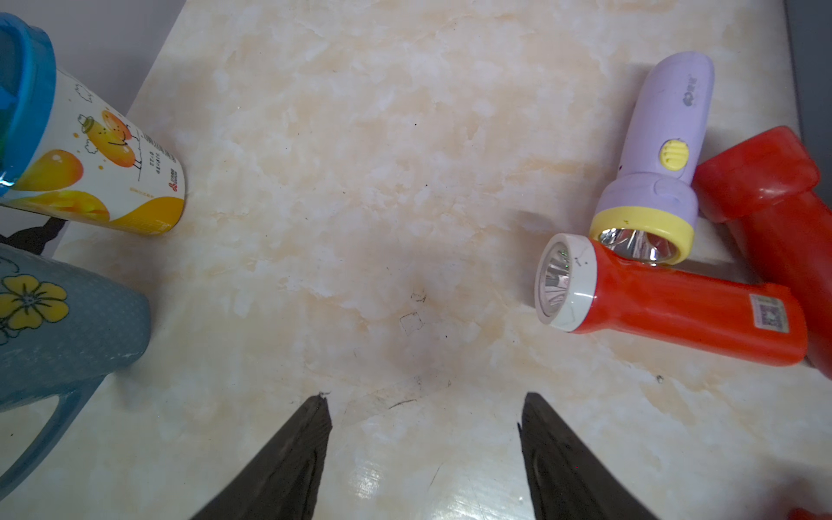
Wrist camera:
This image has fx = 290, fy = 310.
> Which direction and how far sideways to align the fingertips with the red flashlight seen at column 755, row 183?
17.1 centimetres to the right
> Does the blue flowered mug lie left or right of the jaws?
Left
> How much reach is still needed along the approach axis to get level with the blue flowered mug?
5.6 centimetres
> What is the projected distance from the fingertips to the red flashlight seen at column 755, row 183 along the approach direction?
8.3 centimetres
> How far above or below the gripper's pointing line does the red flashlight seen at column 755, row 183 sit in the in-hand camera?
5.1 centimetres up
